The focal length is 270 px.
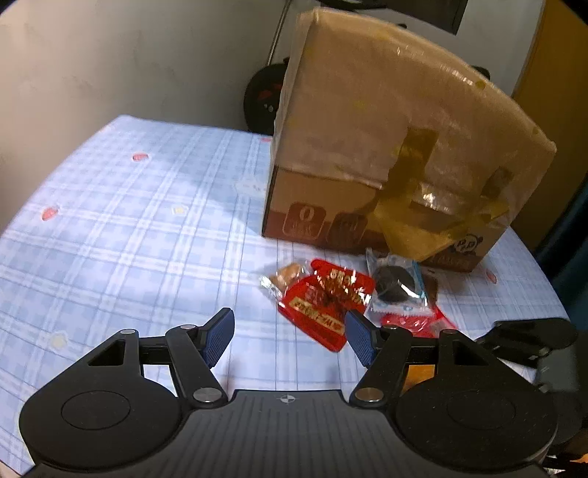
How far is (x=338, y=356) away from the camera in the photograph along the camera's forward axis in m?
0.201

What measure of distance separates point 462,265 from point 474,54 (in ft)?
3.704

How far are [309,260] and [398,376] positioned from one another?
0.688 feet

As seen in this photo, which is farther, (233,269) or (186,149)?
(186,149)

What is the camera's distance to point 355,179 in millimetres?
224

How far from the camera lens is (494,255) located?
0.387 metres

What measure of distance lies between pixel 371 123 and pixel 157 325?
22.9cm

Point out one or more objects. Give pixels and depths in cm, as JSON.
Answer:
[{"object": "taped cardboard box", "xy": [397, 154], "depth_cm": 20.1}, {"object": "blue checked tablecloth", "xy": [128, 228], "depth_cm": 24.3}, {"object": "cookie packet", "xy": [395, 287], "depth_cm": 23.8}, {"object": "exercise bike wheel", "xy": [263, 96], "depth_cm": 107.2}, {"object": "red flat packet", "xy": [323, 301], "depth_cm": 21.8}]

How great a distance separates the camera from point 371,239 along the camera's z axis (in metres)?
0.279

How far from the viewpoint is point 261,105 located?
1096 millimetres

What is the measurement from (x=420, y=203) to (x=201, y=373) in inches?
8.66

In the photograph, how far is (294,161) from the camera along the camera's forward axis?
225 millimetres

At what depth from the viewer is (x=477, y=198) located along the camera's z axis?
20.8 centimetres

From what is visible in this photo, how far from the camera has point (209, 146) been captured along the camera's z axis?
1.306 feet

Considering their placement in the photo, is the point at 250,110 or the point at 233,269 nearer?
the point at 233,269

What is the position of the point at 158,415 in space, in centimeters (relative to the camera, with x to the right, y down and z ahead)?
(-3.1, 3.9, 4.7)

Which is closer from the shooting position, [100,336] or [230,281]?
[100,336]

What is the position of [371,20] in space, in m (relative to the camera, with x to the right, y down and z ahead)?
(0.056, -0.165, 0.141)
